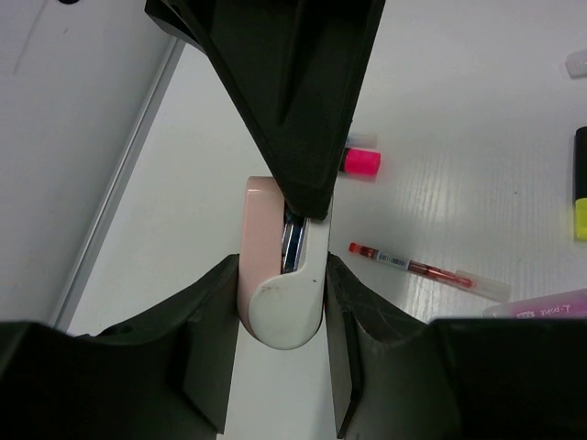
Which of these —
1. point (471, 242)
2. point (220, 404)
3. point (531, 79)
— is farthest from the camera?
point (531, 79)

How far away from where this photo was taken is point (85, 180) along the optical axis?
0.500 m

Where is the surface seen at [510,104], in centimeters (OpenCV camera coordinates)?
(21.5, -11.6, 35.9)

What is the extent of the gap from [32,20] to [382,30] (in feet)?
1.374

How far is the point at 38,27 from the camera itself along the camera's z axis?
0.424m

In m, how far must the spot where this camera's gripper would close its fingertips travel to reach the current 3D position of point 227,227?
0.272

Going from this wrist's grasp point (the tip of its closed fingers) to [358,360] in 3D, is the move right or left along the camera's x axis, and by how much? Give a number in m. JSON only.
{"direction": "right", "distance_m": 0.018}

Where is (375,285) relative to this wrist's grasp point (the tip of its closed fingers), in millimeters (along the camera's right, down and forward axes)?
(80, 42, 187)

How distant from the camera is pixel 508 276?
0.998 feet

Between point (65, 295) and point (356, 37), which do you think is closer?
point (356, 37)

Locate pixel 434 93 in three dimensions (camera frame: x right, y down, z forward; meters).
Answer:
(0.150, -0.139, 0.390)

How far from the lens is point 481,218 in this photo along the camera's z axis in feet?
1.077

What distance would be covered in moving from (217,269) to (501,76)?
38.4 centimetres

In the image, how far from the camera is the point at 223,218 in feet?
1.368

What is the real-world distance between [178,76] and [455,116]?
395 mm

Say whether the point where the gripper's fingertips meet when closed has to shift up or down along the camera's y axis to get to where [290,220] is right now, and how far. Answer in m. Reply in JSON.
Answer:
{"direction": "up", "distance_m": 0.018}

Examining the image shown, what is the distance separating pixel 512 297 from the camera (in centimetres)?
29.7

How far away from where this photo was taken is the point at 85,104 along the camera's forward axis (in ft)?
1.597

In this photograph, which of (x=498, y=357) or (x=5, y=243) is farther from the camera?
(x=5, y=243)

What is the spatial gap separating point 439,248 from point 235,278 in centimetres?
25.4

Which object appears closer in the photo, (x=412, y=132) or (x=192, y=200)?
(x=412, y=132)

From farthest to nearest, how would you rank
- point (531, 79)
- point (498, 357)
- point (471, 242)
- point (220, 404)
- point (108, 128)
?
1. point (108, 128)
2. point (531, 79)
3. point (471, 242)
4. point (220, 404)
5. point (498, 357)

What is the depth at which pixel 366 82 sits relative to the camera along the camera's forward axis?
0.423 m

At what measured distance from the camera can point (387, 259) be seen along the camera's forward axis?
336 mm

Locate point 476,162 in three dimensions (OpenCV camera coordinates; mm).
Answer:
(175, -56, 349)

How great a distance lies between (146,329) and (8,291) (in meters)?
0.476

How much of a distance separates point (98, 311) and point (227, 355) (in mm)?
384
